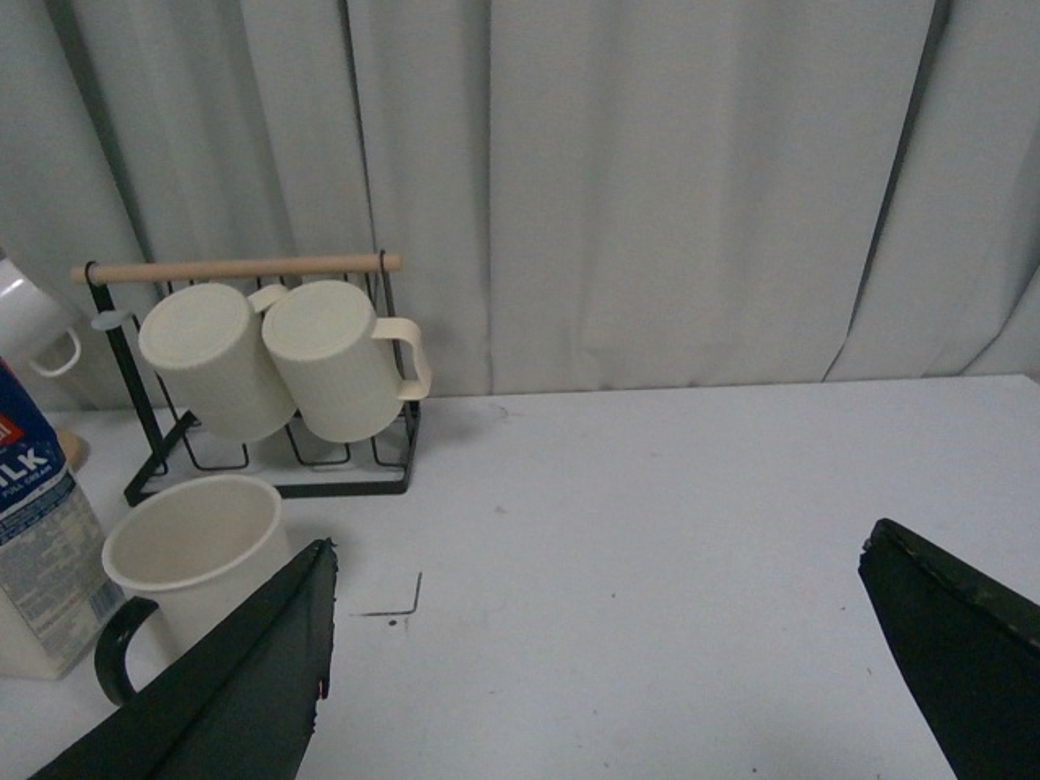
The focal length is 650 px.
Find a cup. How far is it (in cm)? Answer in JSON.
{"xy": [327, 340], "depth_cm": 42.0}
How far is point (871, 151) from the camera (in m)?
0.508
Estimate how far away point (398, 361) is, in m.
0.485
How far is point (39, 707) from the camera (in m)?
0.368
